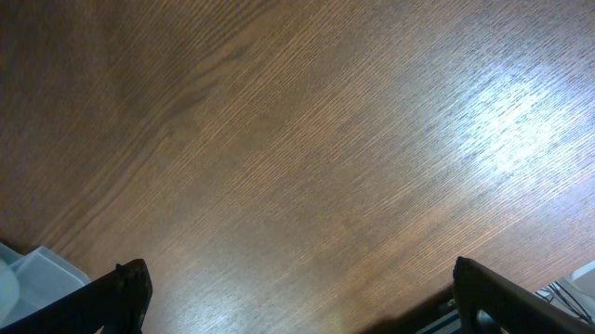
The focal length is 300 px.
Say how far the point at x=19, y=87 is from the point at x=75, y=103. (in inches) Leave out the unit.
Answer:
1.9
So how far is the point at x=261, y=38 from the point at x=101, y=274? (in inches) Leave out the unit.
Answer:
12.1
What is the depth value of the point at x=287, y=97? (in inches) Leave out the unit.
Answer:
10.0
how far away is the point at x=272, y=222 from the camera in this shot
(in inches) Leave out the unit.
Answer:
11.8
